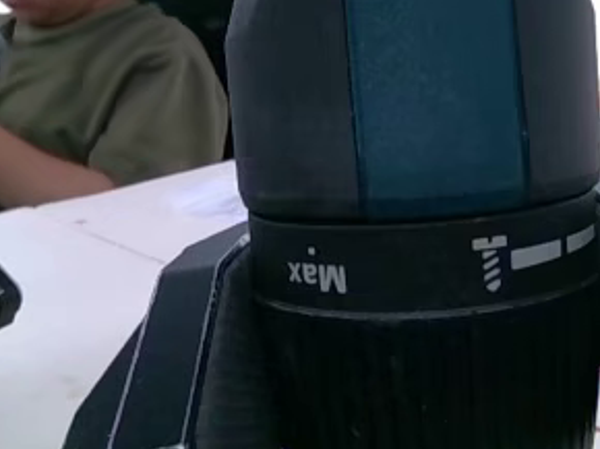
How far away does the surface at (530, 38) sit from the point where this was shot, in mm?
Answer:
It's roughly 70 millimeters from the lens.
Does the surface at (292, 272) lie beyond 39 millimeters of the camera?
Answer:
yep
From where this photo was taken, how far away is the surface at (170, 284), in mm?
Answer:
Depth: 80 millimeters.
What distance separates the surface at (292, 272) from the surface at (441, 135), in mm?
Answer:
Roughly 20 millimeters in a straight line.
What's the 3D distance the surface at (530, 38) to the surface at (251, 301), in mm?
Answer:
About 38 millimeters.
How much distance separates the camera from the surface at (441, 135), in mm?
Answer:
The surface at (441, 135) sits about 71 millimeters away.
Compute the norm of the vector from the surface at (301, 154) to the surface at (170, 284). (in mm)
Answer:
Straight line: 19 millimeters.
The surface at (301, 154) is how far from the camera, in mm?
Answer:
Depth: 75 millimeters.
